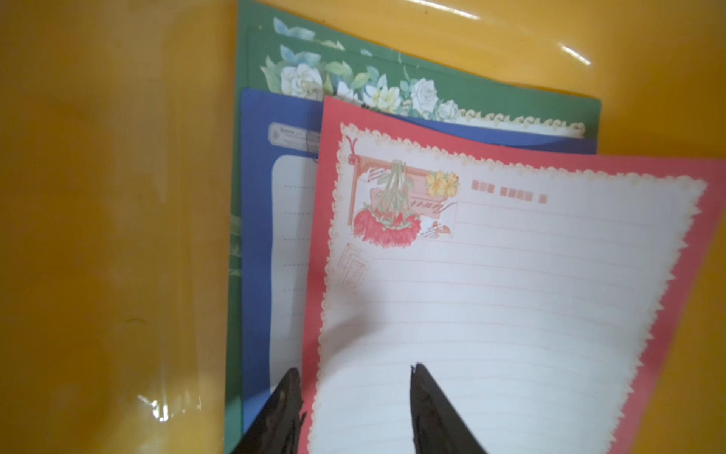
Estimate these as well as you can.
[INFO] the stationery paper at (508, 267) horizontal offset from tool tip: right by 2.7 inches
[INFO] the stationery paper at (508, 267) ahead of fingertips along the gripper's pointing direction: 1.3 inches
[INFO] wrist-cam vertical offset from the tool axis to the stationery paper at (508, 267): up by 0.9 inches
